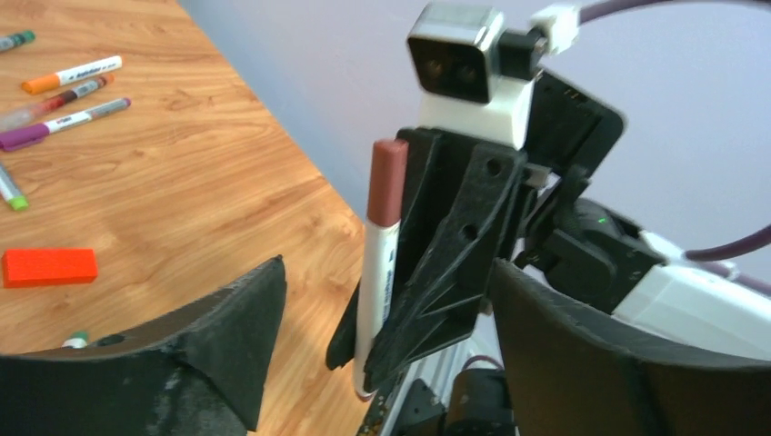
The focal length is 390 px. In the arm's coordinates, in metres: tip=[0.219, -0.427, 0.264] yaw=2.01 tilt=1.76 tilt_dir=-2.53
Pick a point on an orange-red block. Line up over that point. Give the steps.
Orange-red block: pixel (35, 267)
Where the gripper would land: (385, 270)
Offset right in the image ≈ -0.122 m
Offset up in the image ≈ 0.091 m
Image right, in the arm's axes = (cos(yaw), sin(yaw)) = (cos(2.01), sin(2.01)) = (-0.425, 0.905)
Image up, in the arm's axes = (-sin(yaw), cos(yaw)) = (-0.905, -0.425)
Move = offset right · image right + offset up · image up = -0.122 · (-0.425, 0.905) + 0.091 · (-0.905, -0.425) = (-0.031, -0.149) m
Target = tip + move = (0.219, -0.427) + (-0.031, -0.149) = (0.188, -0.576) m
Distance to move = √((-0.031)² + (-0.149)²) = 0.152 m
Already lined up (within 0.02 m)? 0.152 ≥ 0.02, so no
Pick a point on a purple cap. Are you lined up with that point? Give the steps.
Purple cap: pixel (20, 138)
Where the gripper would land: (385, 270)
Offset right in the image ≈ -0.198 m
Offset up in the image ≈ 0.187 m
Image right, in the arm's axes = (cos(yaw), sin(yaw)) = (cos(2.01), sin(2.01)) = (-0.425, 0.905)
Image up, in the arm's axes = (-sin(yaw), cos(yaw)) = (-0.905, -0.425)
Move = offset right · image right + offset up · image up = -0.198 · (-0.425, 0.905) + 0.187 · (-0.905, -0.425) = (-0.085, -0.259) m
Target = tip + move = (0.219, -0.427) + (-0.085, -0.259) = (0.134, -0.686) m
Distance to move = √((-0.085)² + (-0.259)²) = 0.273 m
Lined up (within 0.02 m)? 0.273 ≥ 0.02, so no
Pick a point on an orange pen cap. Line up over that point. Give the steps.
Orange pen cap: pixel (44, 84)
Where the gripper would land: (385, 270)
Offset right in the image ≈ -0.228 m
Offset up in the image ≈ 0.257 m
Image right, in the arm's axes = (cos(yaw), sin(yaw)) = (cos(2.01), sin(2.01)) = (-0.425, 0.905)
Image up, in the arm's axes = (-sin(yaw), cos(yaw)) = (-0.905, -0.425)
Move = offset right · image right + offset up · image up = -0.228 · (-0.425, 0.905) + 0.257 · (-0.905, -0.425) = (-0.136, -0.316) m
Target = tip + move = (0.219, -0.427) + (-0.136, -0.316) = (0.083, -0.743) m
Distance to move = √((-0.136)² + (-0.316)²) = 0.344 m
Already lined up (within 0.02 m)? 0.344 ≥ 0.02, so no
